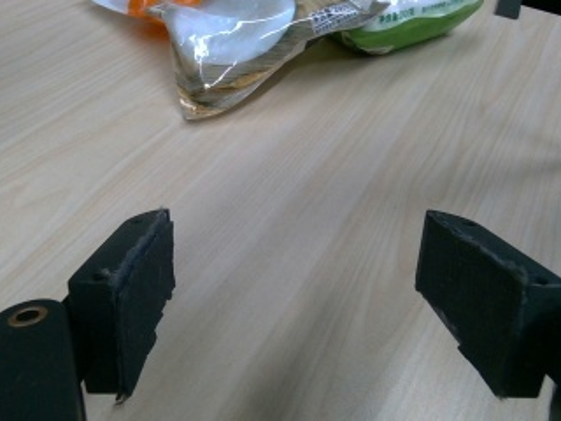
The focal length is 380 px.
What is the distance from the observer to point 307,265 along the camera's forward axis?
183mm

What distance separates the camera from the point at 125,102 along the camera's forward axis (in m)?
0.246

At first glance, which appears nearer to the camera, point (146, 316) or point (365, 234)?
point (146, 316)

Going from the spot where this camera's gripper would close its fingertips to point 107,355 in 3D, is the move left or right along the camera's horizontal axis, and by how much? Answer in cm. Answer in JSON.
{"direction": "left", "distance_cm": 3.6}

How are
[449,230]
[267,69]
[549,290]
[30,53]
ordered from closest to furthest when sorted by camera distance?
1. [549,290]
2. [449,230]
3. [267,69]
4. [30,53]

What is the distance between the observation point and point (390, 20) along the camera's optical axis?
0.267 metres

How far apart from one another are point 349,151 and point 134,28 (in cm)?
20.7

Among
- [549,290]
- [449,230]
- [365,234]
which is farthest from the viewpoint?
[365,234]

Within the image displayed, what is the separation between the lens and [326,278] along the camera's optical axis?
0.180 m

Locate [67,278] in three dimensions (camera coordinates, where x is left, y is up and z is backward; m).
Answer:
(0.097, -0.031, -0.168)

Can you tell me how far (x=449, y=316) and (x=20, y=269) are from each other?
0.177 meters

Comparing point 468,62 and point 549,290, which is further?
point 468,62

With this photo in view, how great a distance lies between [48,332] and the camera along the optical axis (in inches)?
2.34

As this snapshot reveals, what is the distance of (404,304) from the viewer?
0.575ft

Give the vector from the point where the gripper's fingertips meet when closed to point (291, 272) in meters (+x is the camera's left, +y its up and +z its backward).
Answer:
(-0.001, -0.022, -0.066)

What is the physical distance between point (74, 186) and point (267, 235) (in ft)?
0.354

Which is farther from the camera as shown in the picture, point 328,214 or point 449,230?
point 328,214

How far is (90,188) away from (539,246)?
238 mm

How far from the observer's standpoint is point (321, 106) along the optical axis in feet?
0.849

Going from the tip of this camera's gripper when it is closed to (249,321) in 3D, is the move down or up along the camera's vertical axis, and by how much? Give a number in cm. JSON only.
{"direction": "down", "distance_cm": 4.1}

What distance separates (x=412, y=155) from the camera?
0.236 metres

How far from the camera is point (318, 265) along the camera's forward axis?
0.184m

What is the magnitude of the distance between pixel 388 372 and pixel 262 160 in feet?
0.422

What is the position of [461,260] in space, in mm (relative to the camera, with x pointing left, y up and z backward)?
(-40, -11, -86)

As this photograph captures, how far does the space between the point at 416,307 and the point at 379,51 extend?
0.667ft

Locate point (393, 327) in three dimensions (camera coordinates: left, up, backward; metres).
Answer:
(-0.049, -0.051, -0.168)

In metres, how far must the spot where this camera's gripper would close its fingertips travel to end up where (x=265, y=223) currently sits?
0.083
